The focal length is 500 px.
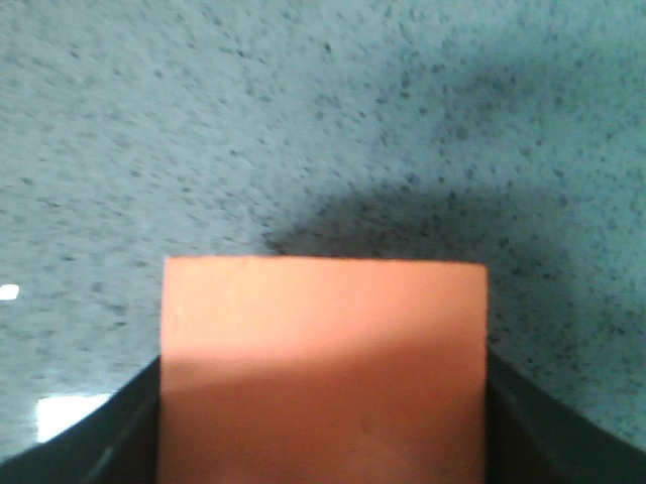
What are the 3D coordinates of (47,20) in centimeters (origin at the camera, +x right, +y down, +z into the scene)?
(-9.8, -7.6, 18.1)

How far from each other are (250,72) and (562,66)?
0.108 meters

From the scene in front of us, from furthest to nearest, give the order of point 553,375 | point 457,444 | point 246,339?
point 553,375
point 246,339
point 457,444

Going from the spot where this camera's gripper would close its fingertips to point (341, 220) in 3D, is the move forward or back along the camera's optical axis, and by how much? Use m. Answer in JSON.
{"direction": "forward", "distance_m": 0.055}

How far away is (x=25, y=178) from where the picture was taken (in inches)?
6.96

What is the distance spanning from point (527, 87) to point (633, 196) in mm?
51

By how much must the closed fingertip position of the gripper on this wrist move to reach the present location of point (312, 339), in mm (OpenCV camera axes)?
(-4, -12, -28)

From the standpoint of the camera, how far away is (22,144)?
0.584 ft

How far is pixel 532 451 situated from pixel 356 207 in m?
0.111

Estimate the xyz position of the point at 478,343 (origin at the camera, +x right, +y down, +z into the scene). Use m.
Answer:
(0.028, 0.020, 0.088)

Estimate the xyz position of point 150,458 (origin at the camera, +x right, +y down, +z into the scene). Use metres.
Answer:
(-0.022, 0.030, 0.067)

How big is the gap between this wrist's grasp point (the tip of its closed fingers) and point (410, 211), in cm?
7.2

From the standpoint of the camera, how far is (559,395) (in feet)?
0.536

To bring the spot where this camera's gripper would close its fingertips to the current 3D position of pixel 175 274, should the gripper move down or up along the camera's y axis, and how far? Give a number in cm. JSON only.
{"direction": "up", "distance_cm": 2.4}

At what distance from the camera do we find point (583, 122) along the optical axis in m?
0.171

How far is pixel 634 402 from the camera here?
162 millimetres

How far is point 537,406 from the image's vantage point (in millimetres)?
78

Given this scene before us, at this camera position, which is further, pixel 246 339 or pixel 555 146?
pixel 555 146

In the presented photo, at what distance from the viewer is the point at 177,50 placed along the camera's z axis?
0.586 feet

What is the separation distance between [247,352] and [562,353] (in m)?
0.121

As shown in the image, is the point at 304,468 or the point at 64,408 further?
the point at 64,408

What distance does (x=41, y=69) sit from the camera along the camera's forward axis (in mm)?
180

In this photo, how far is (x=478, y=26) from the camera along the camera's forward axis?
0.175m

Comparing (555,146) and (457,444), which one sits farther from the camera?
(555,146)

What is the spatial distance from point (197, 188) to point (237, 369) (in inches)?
3.86

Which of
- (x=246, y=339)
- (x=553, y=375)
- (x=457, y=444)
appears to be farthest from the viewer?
(x=553, y=375)

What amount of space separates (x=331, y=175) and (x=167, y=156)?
58 millimetres
